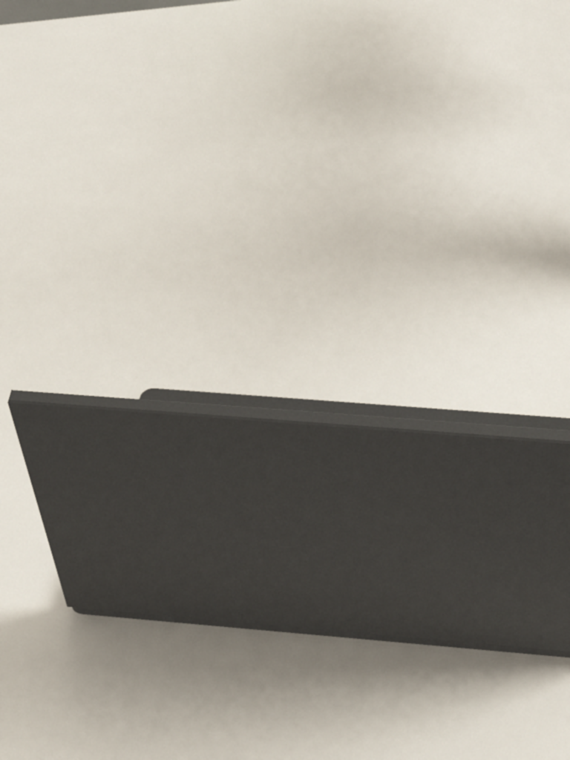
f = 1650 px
How far away does the laptop located at (306, 515) sit from the point where this was shot? -> 84.6 cm
How much distance separates the camera from point (121, 476)? -> 84.1 cm
Which is further into the scene, point (399, 162) or point (162, 494)? -> Point (399, 162)
How far does point (225, 487) sit from the laptop located at (306, 515)? -> 4.5 cm
Depth of point (225, 487) from the viewer? -> 83.7 cm
Estimate the camera's range to point (180, 455). -> 82.0 cm
What distance separates point (35, 482) from the camera? -> 85.5 cm
